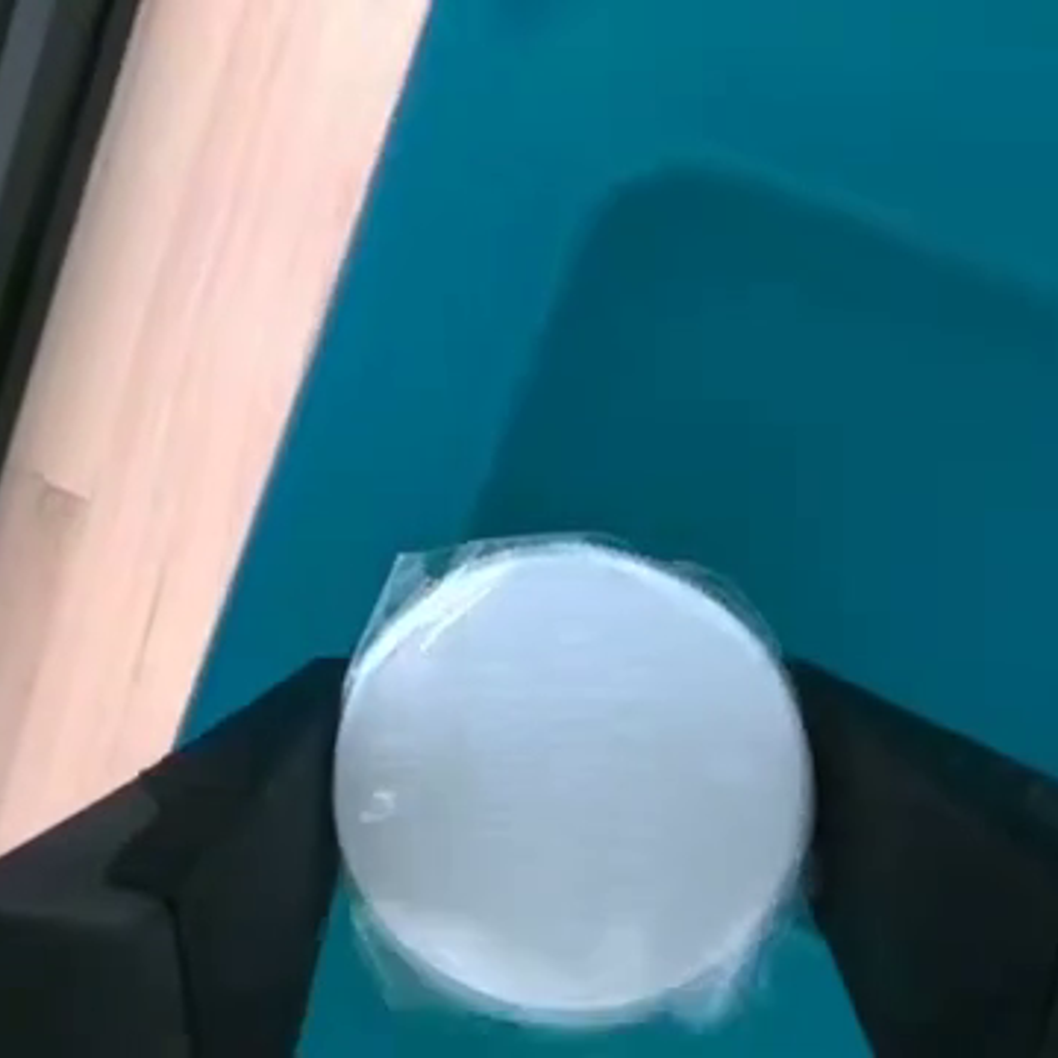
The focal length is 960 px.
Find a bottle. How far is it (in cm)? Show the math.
Position in the image: (577, 780)
Endpoints: (333, 783), (812, 783)
Span in pixels = 812 − 333 = 479 px
Physical span ≈ 4.3 cm
Distance = focal length × physical span ÷ span in pixels = 960 × 4.3 ÷ 479 = 8.6 cm
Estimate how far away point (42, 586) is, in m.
0.176
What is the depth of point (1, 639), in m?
0.180
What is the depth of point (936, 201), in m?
0.132
